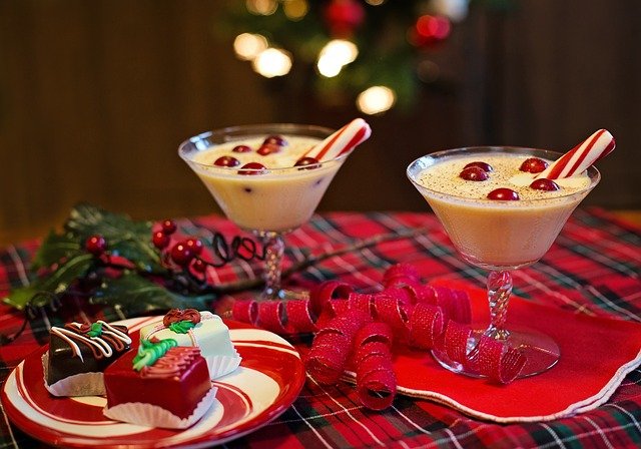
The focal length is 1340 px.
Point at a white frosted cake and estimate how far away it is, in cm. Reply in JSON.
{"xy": [197, 337], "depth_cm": 65.7}
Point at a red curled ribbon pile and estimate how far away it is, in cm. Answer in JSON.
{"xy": [377, 330], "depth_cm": 70.1}
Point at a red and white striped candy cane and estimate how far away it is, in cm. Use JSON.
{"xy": [581, 156], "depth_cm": 69.7}
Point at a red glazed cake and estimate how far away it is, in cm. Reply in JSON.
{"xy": [159, 386], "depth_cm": 61.6}
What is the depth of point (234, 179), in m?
0.783
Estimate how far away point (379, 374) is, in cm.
66.6
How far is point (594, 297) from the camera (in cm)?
80.6
